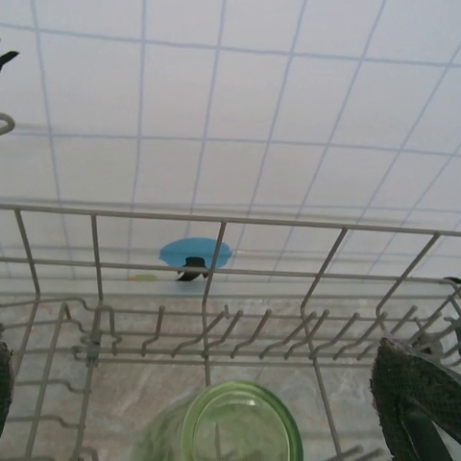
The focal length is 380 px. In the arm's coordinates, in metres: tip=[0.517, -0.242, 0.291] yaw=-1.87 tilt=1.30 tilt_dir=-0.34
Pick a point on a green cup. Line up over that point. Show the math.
Green cup: pixel (242, 424)
Going straight down, the gripper lands: below the image
Error right in the image ≈ 0.040 m
Error up in the image ≈ 0.024 m
Image right, in the arm's axes = (cos(yaw), sin(yaw)) = (cos(-1.87), sin(-1.87)) = (-0.295, -0.956)
Image up, in the arm's axes = (-sin(yaw), cos(yaw)) = (0.956, -0.295)
Move = error right · image right + error up · image up = 0.040 · (-0.295, -0.956) + 0.024 · (0.956, -0.295) = (0.011, -0.045) m
Goal = tip + move = (0.517, -0.242) + (0.011, -0.045) = (0.528, -0.287) m
Distance to move = √(0.011² + (-0.045)²) = 0.046 m
Lined up already (within 0.02 m)? 0.046 ≥ 0.02, so no
